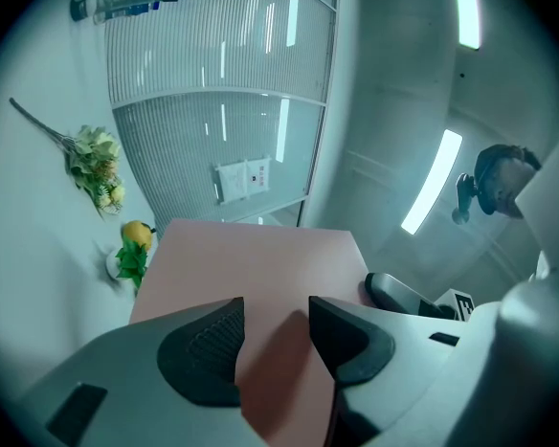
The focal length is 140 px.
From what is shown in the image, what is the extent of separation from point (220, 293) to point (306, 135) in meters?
1.62

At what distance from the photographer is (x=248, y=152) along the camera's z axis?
1.10m

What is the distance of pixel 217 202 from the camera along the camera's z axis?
1184 millimetres

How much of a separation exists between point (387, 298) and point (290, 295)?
91 millimetres

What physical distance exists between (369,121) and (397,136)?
1.498 ft

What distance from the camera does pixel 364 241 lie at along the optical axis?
8.186 ft

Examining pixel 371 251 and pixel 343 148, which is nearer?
pixel 343 148

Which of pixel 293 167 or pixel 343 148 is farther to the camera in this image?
pixel 343 148

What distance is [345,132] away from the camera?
1.69m

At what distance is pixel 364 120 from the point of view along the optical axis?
5.655ft

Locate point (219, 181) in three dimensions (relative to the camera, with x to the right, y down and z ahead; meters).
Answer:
(-0.478, -0.341, 1.090)

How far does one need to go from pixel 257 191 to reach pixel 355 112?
68.91 inches

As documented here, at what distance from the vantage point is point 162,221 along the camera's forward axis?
3.080 feet

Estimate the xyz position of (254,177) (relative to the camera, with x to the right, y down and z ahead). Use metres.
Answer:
(-0.227, -0.415, 1.260)

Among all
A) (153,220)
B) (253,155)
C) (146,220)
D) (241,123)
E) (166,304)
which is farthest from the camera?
(253,155)

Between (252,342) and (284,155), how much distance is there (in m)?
1.47

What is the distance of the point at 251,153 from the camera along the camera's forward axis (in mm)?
1120

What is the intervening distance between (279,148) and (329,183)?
3.859 feet

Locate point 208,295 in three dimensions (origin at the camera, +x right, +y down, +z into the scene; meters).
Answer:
(-0.052, 0.052, 0.092)

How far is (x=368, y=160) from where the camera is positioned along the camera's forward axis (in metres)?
1.74

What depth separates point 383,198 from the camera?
75.31 inches

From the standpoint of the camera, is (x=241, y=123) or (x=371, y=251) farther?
(x=371, y=251)

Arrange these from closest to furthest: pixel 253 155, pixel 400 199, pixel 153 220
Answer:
pixel 153 220, pixel 253 155, pixel 400 199
